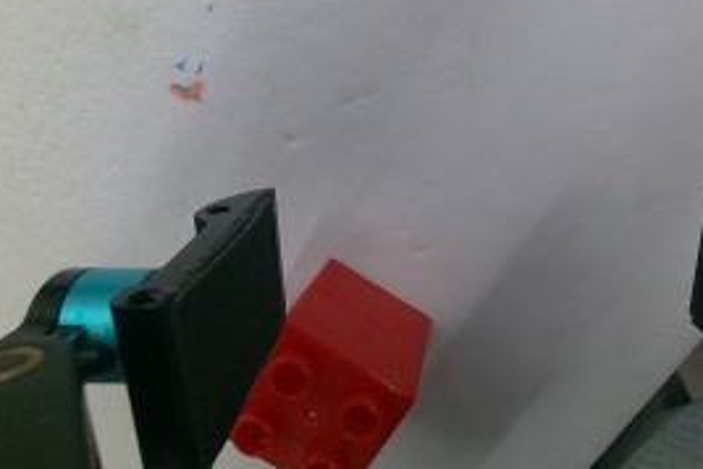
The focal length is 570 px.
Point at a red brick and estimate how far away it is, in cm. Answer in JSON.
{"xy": [334, 394], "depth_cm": 11.3}
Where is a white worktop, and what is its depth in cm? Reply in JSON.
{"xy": [533, 79], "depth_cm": 13.2}
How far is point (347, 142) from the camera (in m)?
0.140
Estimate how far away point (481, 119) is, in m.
0.135
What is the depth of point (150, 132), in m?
0.145
